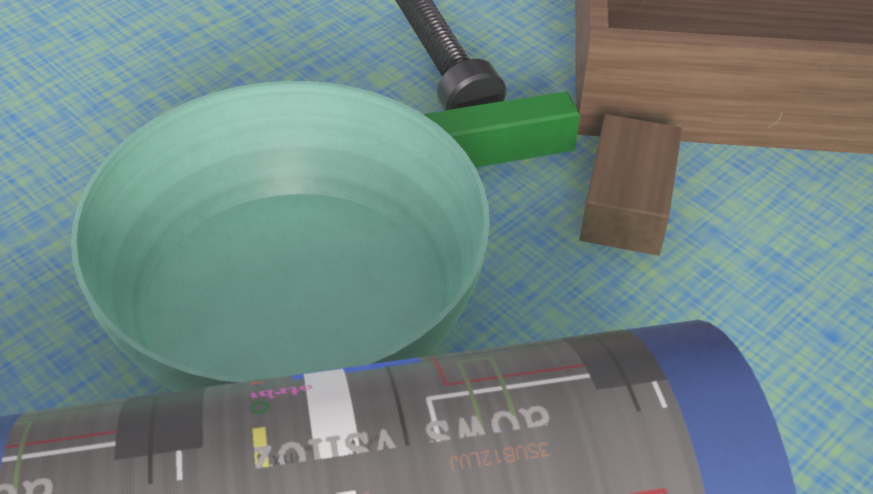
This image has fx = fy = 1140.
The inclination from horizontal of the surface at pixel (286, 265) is 0 deg.
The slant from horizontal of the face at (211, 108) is 84 deg.
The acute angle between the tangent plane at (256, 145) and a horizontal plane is 68 deg.
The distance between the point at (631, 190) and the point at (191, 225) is 115 millimetres.
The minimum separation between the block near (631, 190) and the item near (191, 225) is 35 millimetres.
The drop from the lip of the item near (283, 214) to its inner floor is 29 millimetres.
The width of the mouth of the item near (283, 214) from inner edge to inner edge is 92 millimetres.
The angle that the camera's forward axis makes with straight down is 42 deg.
